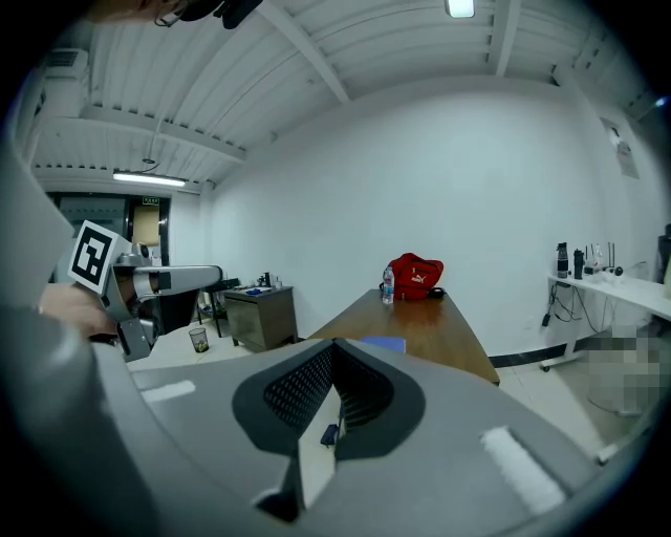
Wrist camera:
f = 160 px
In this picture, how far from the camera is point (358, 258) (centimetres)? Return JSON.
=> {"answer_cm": 134.2}
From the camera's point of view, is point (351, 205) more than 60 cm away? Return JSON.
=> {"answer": true}
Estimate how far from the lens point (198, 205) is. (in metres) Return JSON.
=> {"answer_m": 2.692}
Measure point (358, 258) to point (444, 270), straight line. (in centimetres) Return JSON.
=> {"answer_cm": 68.5}
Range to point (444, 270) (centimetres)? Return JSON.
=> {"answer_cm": 103.5}
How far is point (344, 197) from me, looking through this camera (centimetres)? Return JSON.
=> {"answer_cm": 135.2}
